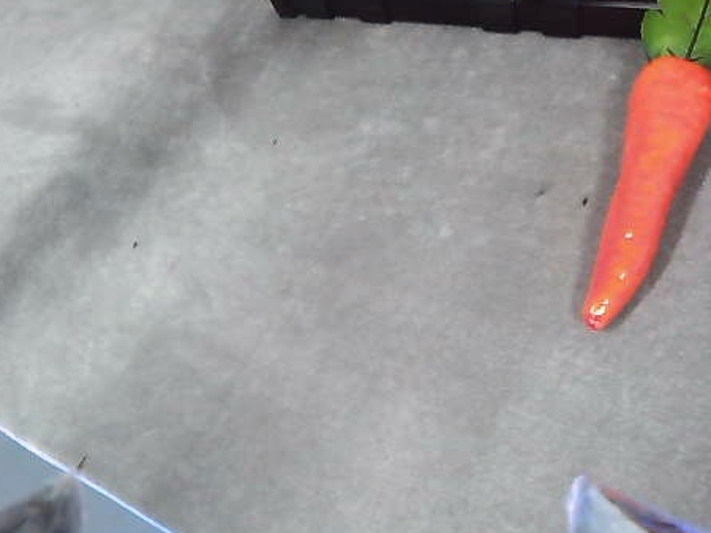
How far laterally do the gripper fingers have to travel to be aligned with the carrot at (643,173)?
About 14.9 centimeters right.

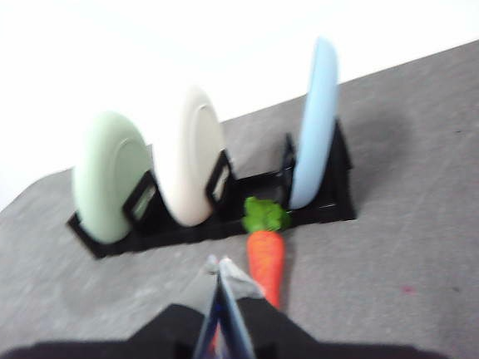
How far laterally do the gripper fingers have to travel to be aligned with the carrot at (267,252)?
About 5.2 centimeters right.

